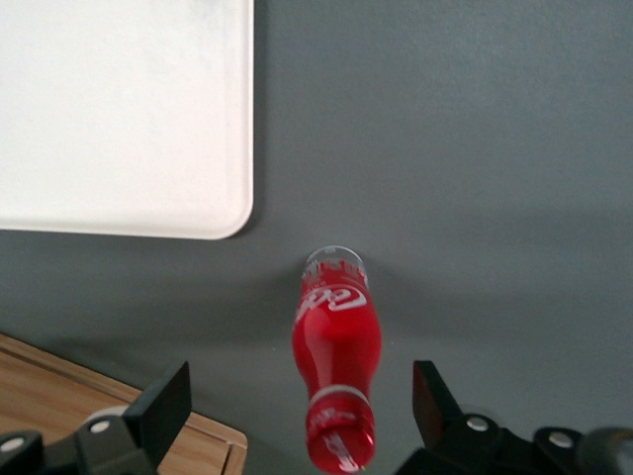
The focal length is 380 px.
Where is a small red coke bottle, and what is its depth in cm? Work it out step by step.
Position in the image: (337, 329)
Edges: (295, 359), (378, 359)
Apparent size = 378 - 295 = 83 px
True size: about 4.3 cm
Distance = focal length * true size / apparent size = 380 * 4.3 / 83 = 19.7 cm
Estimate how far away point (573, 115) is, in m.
0.28
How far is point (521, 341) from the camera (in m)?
0.33
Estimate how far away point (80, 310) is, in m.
0.32
